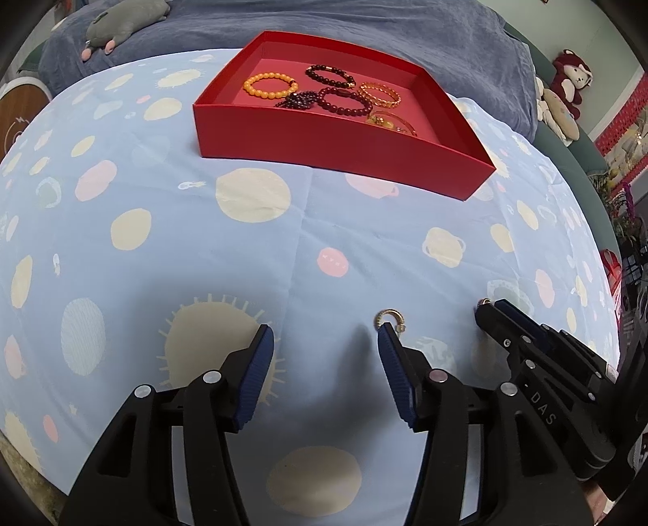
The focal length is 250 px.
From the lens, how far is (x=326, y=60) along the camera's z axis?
27.1cm

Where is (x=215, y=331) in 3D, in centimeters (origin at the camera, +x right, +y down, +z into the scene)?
(-5.7, 3.6, 11.9)

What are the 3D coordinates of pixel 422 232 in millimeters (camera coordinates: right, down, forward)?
(74, -23, 178)

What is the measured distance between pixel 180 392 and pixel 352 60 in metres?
0.403

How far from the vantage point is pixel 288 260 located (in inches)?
5.70

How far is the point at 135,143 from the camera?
0.159 meters

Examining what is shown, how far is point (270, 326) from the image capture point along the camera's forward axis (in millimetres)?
127

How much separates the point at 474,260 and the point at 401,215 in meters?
0.073

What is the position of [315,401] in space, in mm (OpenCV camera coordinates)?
(-4, 71, 114)

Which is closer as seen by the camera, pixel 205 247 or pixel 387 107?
pixel 205 247

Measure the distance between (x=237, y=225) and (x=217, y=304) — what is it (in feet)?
0.168

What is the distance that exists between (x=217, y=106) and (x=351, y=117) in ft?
0.494

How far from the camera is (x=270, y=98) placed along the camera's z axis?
0.698ft

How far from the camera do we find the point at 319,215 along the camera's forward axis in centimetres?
16.3

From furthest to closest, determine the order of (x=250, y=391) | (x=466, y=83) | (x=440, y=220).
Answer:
1. (x=466, y=83)
2. (x=440, y=220)
3. (x=250, y=391)

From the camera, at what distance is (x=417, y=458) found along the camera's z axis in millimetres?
107

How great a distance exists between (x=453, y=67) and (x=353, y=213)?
1.043 meters

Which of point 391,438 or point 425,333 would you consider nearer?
point 391,438

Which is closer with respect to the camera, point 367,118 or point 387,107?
point 367,118

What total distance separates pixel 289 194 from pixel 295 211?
1.4 centimetres

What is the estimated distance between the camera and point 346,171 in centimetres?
18.6

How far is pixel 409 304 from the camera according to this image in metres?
0.149

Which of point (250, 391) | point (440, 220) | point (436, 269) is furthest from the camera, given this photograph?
point (440, 220)
